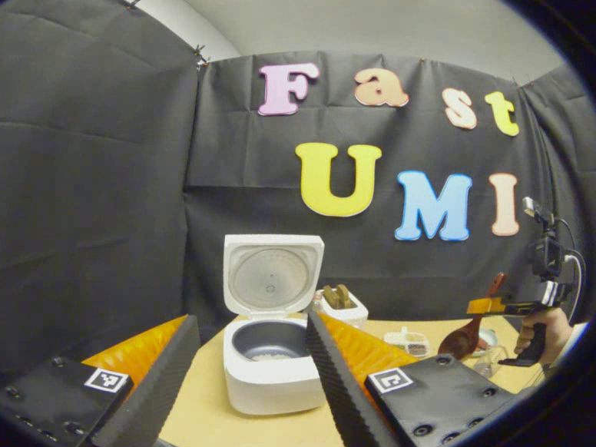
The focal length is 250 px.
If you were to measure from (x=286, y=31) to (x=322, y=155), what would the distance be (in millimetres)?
2514

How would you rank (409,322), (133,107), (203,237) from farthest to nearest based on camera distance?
(203,237) → (409,322) → (133,107)

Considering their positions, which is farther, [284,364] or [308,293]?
[308,293]

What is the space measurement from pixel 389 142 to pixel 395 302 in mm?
791

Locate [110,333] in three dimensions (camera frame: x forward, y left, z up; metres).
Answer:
(0.624, 0.661, -0.488)

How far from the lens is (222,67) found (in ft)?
3.65

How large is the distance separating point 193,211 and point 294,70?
38.73 inches

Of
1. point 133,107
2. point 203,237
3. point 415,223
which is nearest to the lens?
point 133,107

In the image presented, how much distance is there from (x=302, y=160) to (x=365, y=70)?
26.08 inches

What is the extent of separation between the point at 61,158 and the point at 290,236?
0.74 meters

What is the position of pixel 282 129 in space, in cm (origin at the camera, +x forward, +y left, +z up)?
(105.3, 5.9, 49.0)

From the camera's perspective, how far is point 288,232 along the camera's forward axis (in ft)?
3.45

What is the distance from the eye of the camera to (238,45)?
7.858 ft

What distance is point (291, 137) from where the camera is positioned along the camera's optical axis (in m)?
1.05

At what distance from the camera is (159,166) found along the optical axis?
89.9 cm

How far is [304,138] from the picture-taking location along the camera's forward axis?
1.04 metres

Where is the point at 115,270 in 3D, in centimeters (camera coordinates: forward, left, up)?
(68.7, 64.1, -20.6)

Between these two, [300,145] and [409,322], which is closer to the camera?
[409,322]

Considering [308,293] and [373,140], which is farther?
[373,140]

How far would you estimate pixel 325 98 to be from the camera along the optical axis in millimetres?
1024

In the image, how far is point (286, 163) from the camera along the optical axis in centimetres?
104.4

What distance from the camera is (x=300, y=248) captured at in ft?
2.03

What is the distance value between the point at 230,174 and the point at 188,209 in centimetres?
28.2
